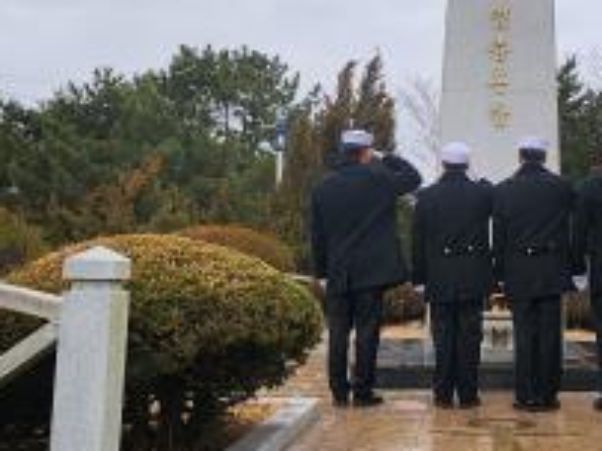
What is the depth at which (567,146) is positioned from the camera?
21357mm

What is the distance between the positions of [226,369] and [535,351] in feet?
9.22

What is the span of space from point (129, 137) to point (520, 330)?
11190mm

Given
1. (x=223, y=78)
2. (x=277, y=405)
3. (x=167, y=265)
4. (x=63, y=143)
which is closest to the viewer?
(x=167, y=265)

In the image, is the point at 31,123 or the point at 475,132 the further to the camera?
the point at 31,123

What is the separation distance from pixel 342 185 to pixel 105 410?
3.48 m

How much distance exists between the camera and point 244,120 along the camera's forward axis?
29463 mm

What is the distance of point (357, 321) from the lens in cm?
669

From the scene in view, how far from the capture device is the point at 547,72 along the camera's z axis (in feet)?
31.3

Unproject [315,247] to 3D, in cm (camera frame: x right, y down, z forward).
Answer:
(12, 14, 672)

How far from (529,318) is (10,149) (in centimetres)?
1161

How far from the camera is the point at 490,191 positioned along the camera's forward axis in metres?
6.56

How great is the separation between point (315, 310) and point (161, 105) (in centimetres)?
1323

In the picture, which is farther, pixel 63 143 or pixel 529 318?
pixel 63 143

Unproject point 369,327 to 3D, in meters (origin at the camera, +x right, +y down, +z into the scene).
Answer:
(0.46, 0.65, 6.64)

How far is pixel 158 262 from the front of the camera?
4.07 metres

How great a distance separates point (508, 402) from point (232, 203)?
9.24 metres

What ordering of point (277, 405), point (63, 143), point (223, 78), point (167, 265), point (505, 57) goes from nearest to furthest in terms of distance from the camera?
point (167, 265), point (277, 405), point (505, 57), point (63, 143), point (223, 78)

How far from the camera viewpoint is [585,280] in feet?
22.1

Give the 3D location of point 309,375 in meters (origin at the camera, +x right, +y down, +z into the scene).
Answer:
(0.11, 1.17, 8.33)

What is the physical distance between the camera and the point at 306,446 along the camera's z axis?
5.17 meters

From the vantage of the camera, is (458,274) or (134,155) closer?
(458,274)

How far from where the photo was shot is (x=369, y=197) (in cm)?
647
